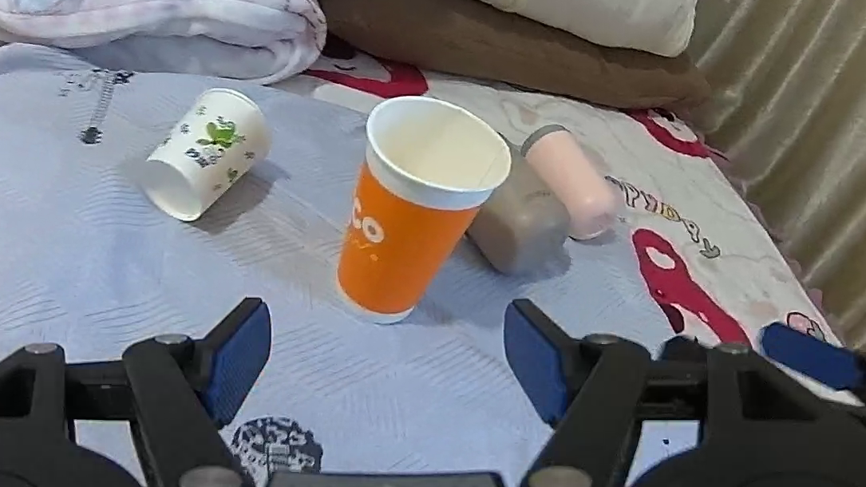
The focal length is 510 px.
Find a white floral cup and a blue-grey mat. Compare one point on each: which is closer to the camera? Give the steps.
White floral cup: at (207, 164), depth ≈ 36.6 cm
Blue-grey mat: at (16, 254), depth ≈ 27.7 cm
Compare the depths: 27.7 < 36.6
Closer: blue-grey mat
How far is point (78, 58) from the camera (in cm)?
43.8
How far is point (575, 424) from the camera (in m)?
0.07
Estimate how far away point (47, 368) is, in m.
0.08
